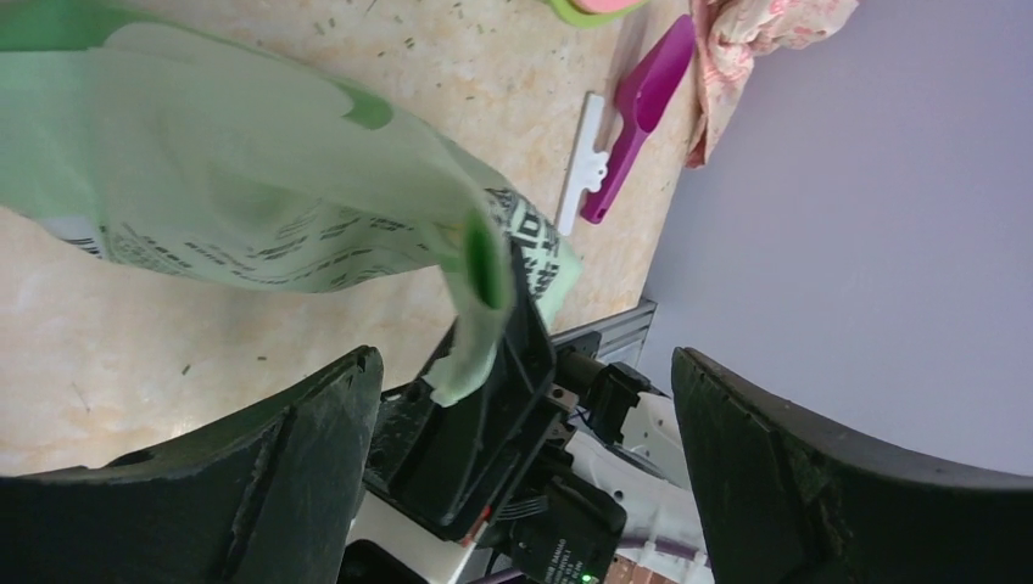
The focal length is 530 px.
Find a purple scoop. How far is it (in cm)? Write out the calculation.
Position in the image: (647, 88)
Edges: (616, 106), (655, 127)
Size in the image = sqrt((655 - 616)**2 + (127 - 106)**2) = 44 px
Physical size ~ 4.9 cm
Depth = focal length * physical size / size in the image = 530 * 4.9 / 44 = 59.0 cm
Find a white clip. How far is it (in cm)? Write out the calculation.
Position in the image: (586, 169)
Edges: (571, 231), (604, 100)
Size in the image = sqrt((604 - 571)**2 + (231 - 100)**2) = 135 px
Physical size ~ 14.6 cm
Depth = focal length * physical size / size in the image = 530 * 14.6 / 135 = 57.3 cm
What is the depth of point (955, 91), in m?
0.672
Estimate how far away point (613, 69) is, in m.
0.549
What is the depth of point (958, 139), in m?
0.677
